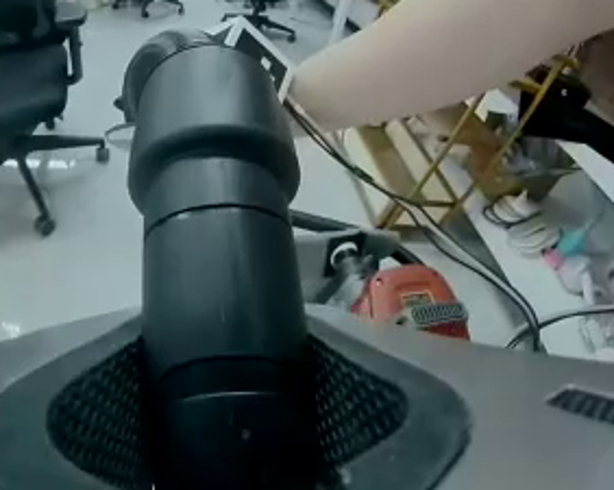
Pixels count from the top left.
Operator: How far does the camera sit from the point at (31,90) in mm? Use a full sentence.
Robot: Looking through the camera, the point at (31,90) is about 599 mm away.
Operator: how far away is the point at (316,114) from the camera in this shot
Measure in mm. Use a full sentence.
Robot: From the look of it, the point at (316,114) is 253 mm from the camera.
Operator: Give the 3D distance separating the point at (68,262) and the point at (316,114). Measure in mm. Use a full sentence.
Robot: A straight line from the point at (68,262) to the point at (316,114) would be 948 mm long.
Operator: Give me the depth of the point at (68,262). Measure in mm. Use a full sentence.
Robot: The point at (68,262) has a depth from the camera of 849 mm.
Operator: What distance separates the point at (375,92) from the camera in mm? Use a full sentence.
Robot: The distance between the lens and the point at (375,92) is 224 mm.
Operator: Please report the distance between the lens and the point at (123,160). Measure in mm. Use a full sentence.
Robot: Seen from the camera, the point at (123,160) lies at a depth of 1138 mm.
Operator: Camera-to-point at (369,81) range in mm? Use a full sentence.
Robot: Seen from the camera, the point at (369,81) lies at a depth of 219 mm.
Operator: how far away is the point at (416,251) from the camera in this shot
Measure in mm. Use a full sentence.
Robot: Measured from the camera, the point at (416,251) is 1284 mm away.
